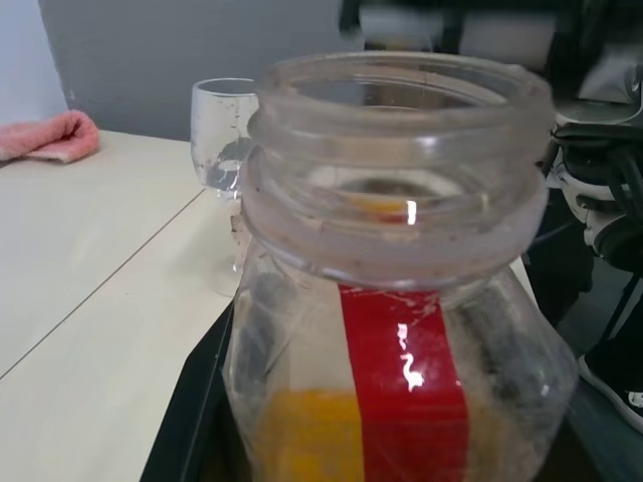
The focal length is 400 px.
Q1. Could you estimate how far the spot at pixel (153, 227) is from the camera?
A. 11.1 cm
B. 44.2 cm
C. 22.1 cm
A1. B

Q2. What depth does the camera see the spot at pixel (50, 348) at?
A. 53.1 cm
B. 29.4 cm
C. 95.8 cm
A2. B

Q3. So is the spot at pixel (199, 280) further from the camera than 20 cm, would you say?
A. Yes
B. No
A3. A

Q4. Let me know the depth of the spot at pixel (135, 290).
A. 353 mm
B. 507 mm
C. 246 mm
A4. A

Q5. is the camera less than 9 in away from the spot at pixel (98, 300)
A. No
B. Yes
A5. A

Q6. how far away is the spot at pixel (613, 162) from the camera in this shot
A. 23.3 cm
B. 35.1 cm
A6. A

